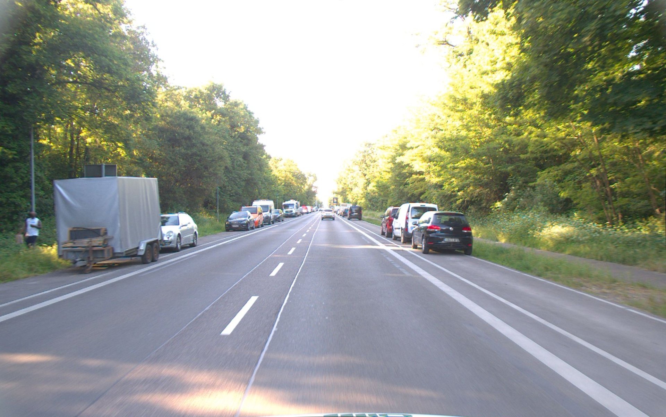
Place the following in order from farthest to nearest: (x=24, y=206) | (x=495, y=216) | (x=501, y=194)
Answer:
(x=501, y=194) > (x=495, y=216) > (x=24, y=206)

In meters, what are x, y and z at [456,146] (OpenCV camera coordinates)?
(7.93, -3.78, 37.71)

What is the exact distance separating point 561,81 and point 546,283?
6.69 metres

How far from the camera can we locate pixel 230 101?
75527 mm

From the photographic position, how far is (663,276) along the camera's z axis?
13562 mm

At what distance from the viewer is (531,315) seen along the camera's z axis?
8095mm

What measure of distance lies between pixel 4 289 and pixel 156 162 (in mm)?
41877

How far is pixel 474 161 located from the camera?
1501 inches

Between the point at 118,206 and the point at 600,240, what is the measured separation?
50.8 ft

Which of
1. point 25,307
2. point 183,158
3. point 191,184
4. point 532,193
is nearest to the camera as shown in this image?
point 25,307

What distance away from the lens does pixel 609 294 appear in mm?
10697

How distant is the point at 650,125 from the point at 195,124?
141 feet

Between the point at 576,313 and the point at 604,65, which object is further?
the point at 604,65

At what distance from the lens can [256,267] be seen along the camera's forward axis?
47.6 ft

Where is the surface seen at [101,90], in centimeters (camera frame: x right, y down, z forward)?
(-1078, -498, 2547)

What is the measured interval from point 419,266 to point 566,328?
755 cm

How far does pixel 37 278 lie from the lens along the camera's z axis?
13391 mm

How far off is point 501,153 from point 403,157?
23.6 m

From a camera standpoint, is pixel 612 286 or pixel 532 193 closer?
pixel 612 286

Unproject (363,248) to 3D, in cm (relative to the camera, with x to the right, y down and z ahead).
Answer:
(94, 153, 2083)

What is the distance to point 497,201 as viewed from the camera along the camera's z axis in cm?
3840

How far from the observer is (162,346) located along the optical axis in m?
6.20

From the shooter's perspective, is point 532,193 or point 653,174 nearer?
point 653,174
